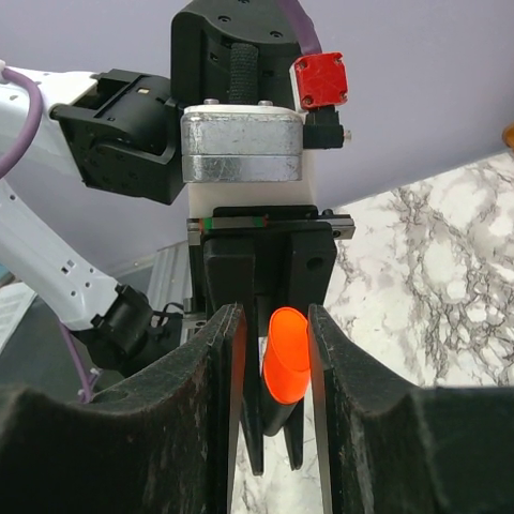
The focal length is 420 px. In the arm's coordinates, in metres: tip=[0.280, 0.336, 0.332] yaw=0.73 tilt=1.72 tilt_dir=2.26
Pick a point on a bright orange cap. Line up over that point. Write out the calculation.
Bright orange cap: at (286, 356)
Spot straight below the gripper: (280, 325)
Error right in the image: about 0.000 m
Error up in the image: about -0.008 m
Image right, in the arm's axes = (cos(yaw), sin(yaw)) = (cos(0.73), sin(0.73)) = (0.745, 0.667)
Image up, in the arm's axes = (-sin(yaw), cos(yaw)) = (-0.667, 0.745)
Move = error right * image right + error up * image up = 0.000 * (0.745, 0.667) + (-0.008) * (-0.667, 0.745) = (0.005, -0.006) m
New position = tip + move = (0.280, 0.336) + (0.005, -0.006) = (0.285, 0.330) m
Distance to move = sqrt(0.005^2 + (-0.006)^2) = 0.008 m
Lined up before the move (within 0.02 m)? 0.008 < 0.02, so yes
